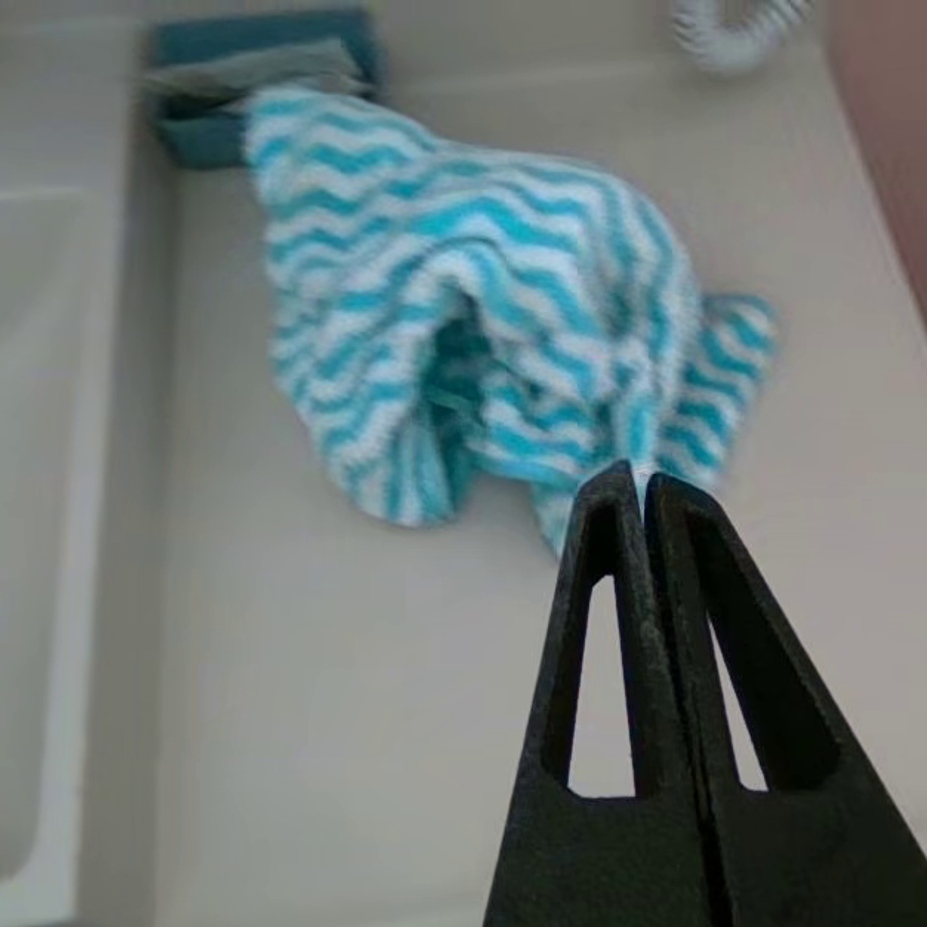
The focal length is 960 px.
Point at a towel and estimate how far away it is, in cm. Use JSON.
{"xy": [468, 246], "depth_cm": 35.2}
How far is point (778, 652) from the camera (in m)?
0.101
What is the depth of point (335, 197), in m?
0.405
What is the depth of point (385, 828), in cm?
38.5
